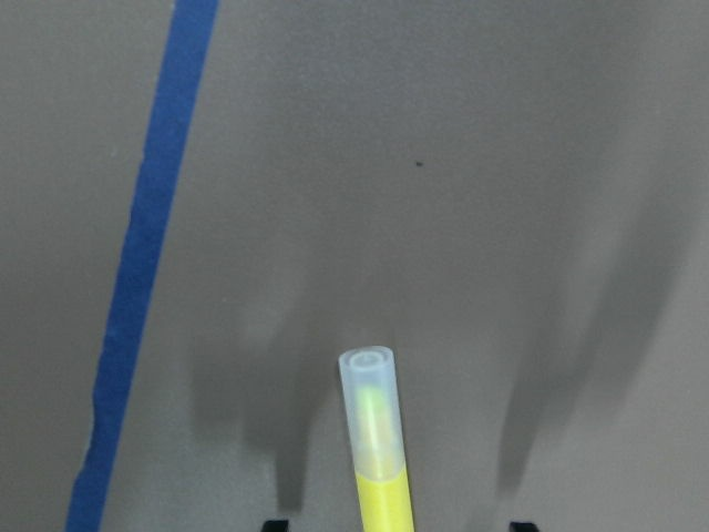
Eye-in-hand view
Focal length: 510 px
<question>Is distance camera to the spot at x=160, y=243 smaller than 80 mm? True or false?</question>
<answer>False</answer>
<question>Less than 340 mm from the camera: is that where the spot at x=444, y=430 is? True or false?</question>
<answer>True</answer>
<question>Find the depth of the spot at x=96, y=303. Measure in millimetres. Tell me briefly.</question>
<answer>The range from the camera to the spot at x=96, y=303 is 143 mm.</answer>
